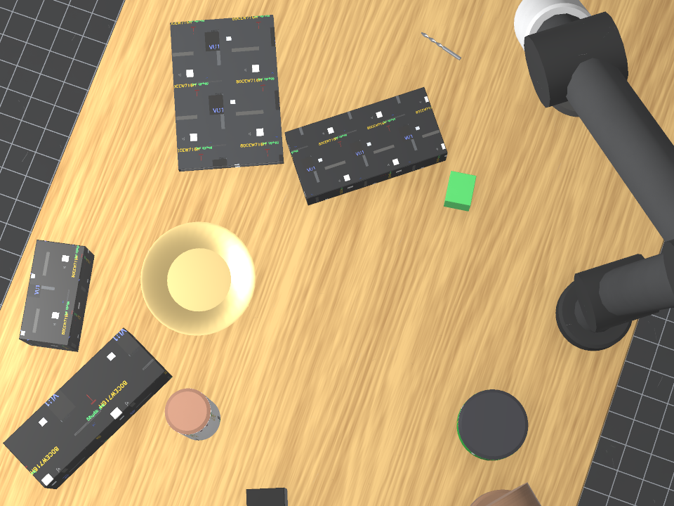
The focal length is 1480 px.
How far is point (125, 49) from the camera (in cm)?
192.1
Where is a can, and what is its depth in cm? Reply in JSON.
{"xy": [492, 424], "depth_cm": 179.4}
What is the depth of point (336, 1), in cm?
192.9
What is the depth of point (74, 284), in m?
1.799
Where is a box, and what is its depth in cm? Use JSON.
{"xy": [366, 145], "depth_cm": 185.1}
